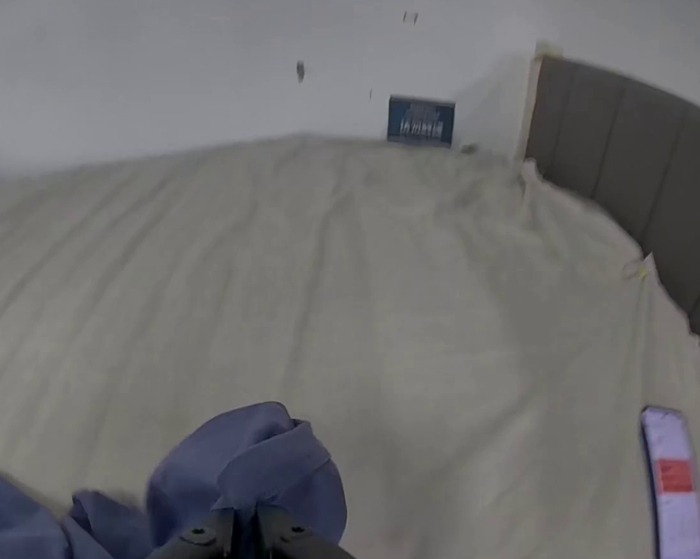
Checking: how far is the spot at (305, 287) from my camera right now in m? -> Maybe 0.369 meters.
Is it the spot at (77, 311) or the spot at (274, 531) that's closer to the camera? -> The spot at (274, 531), by the look of it.
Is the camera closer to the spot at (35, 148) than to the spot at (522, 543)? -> No
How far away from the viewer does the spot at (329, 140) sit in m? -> 0.876 meters or so.
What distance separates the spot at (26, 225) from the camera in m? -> About 0.493 meters.
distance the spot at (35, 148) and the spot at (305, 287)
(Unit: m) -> About 1.094 meters apart.
